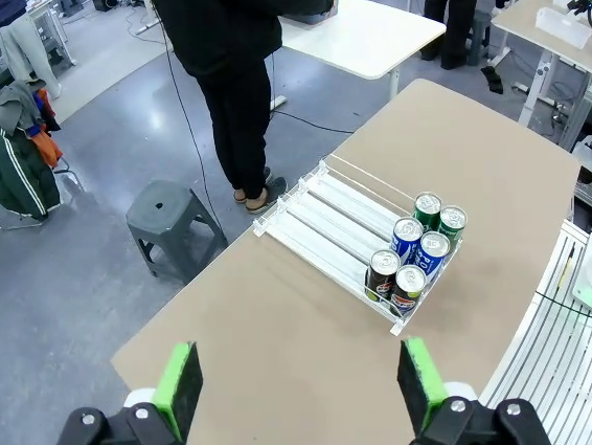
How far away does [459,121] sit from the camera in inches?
38.83

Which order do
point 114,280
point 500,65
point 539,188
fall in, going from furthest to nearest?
point 500,65 > point 114,280 > point 539,188

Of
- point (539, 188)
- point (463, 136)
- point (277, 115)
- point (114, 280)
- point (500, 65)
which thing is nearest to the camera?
point (539, 188)

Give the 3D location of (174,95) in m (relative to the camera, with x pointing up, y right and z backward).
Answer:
(0.975, -0.937, -2.688)

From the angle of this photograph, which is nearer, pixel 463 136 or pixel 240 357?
pixel 240 357

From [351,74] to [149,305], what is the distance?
2111mm

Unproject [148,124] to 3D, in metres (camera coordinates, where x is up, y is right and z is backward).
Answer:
(0.711, -1.067, -2.515)

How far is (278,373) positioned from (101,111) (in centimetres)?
284.7

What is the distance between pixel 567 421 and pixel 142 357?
950mm

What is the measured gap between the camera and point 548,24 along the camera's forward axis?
1.37 m

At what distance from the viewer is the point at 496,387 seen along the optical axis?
0.69 m

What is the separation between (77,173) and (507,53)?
12.252ft

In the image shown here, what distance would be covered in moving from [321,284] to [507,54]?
130.34 inches

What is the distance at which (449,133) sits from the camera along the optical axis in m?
0.96

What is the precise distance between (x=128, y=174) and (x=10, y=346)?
1286mm

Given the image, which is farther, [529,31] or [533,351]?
[529,31]

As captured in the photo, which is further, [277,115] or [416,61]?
[416,61]

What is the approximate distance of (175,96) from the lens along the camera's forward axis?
268.6 centimetres

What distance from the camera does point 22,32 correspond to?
2.38 meters

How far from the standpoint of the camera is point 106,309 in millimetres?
1693

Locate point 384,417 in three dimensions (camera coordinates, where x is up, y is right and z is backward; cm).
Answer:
(-33.6, 15.3, -58.0)

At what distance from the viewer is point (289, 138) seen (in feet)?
7.52

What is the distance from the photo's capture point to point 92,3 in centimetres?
473.4
